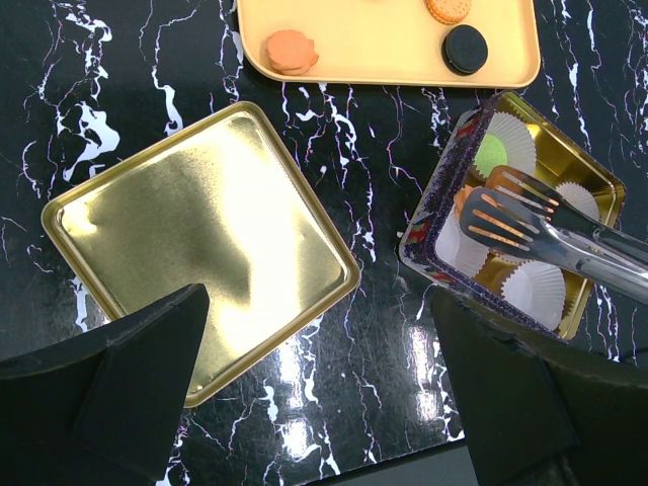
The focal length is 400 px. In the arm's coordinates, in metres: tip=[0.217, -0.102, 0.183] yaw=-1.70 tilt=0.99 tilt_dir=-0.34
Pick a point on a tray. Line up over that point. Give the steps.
Tray: at (215, 207)
Where the gripper would land: (254, 288)
Offset right in the picture: about -0.032 m
Offset up in the picture: about 0.063 m
Picture right, in the arm's axes = (cos(yaw), sin(yaw)) = (cos(-1.70), sin(-1.70)) = (-0.129, -0.992)
Picture up, in the arm's axes = (-sin(yaw), cos(yaw)) = (0.992, -0.129)
Move = offset right * picture right + offset up * picture up = -0.032 * (-0.129, -0.992) + 0.063 * (0.992, -0.129) = (0.067, 0.024) m
Goal = tip + move = (0.217, -0.102) + (0.067, 0.024) = (0.284, -0.078) m
Distance to move = sqrt(0.067^2 + 0.024^2) = 0.071 m
Lined up before moving (within 0.02 m)? 0.071 >= 0.02, so no
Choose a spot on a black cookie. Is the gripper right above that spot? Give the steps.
Black cookie: at (464, 50)
Where the gripper would land: (254, 288)
Offset right in the picture: about 0.189 m
Offset up in the picture: about 0.229 m
Picture right, in the arm's axes = (cos(yaw), sin(yaw)) = (cos(-1.70), sin(-1.70)) = (-0.129, -0.992)
Picture up, in the arm's axes = (-sin(yaw), cos(yaw)) = (0.992, -0.129)
Move = offset right * picture right + offset up * picture up = 0.189 * (-0.129, -0.992) + 0.229 * (0.992, -0.129) = (0.203, -0.217) m
Goal = tip + move = (0.217, -0.102) + (0.203, -0.217) = (0.420, -0.319) m
Distance to move = sqrt(0.203^2 + (-0.217)^2) = 0.297 m
Lined up (within 0.02 m)? 0.297 >= 0.02, so no
